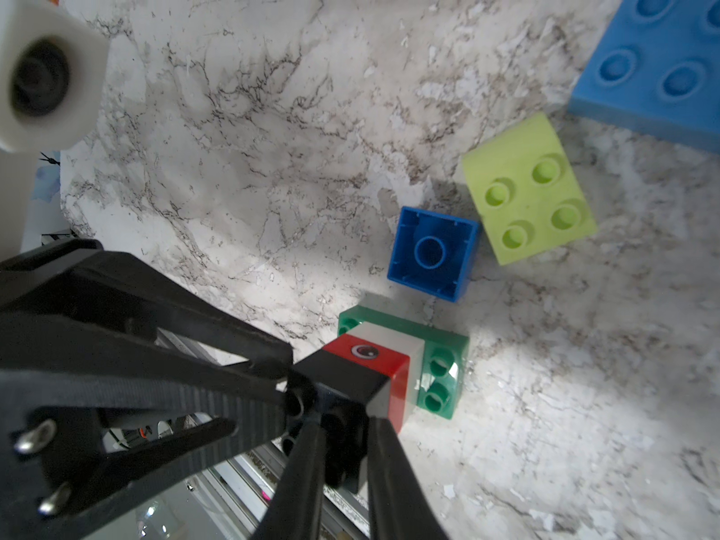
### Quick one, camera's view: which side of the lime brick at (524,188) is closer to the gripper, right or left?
left

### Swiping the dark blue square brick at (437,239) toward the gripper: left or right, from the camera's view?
left

